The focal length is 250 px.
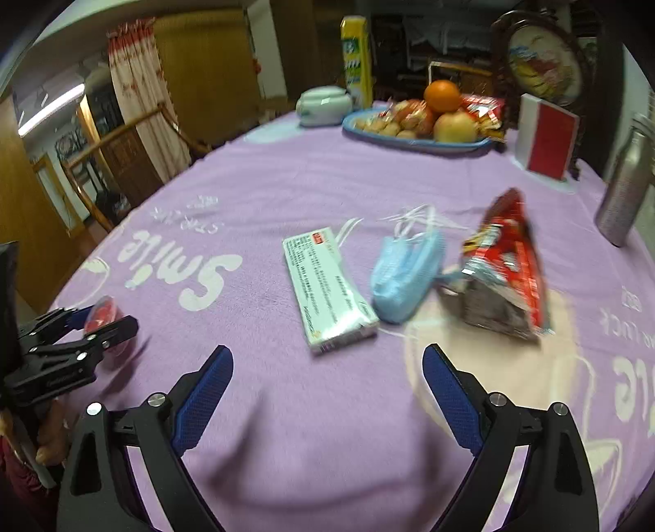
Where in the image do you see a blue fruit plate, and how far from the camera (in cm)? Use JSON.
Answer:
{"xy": [414, 144], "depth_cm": 34.6}

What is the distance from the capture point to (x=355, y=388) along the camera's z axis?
0.142 meters

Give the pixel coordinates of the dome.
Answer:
(102, 317)

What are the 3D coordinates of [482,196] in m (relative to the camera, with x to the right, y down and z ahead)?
(0.194, -0.104, 0.264)

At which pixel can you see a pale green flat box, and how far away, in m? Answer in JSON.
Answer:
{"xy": [328, 291], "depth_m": 0.168}

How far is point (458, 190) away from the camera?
0.275m

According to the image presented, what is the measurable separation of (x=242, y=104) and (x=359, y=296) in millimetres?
2539

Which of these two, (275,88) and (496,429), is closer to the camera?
(496,429)

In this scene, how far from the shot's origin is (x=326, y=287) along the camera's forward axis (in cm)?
16.9

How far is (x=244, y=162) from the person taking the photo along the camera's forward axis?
1.336 feet

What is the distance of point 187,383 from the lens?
0.254ft

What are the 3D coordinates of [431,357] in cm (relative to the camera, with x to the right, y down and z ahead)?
(4.6, 3.6, 10.4)

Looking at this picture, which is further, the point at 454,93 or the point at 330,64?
the point at 330,64

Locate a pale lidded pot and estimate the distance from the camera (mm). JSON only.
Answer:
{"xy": [324, 104], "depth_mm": 468}

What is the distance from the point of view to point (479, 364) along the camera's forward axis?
0.454 ft

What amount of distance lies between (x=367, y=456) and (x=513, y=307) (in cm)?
12.4

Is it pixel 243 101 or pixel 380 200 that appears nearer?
pixel 380 200

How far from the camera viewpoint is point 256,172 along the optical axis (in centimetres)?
36.8

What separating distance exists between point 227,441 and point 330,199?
25.9 cm

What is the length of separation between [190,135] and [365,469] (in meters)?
2.200

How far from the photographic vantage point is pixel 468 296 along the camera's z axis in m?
0.154

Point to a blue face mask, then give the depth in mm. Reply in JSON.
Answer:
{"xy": [407, 278], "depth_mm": 157}

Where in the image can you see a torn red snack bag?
(506, 266)
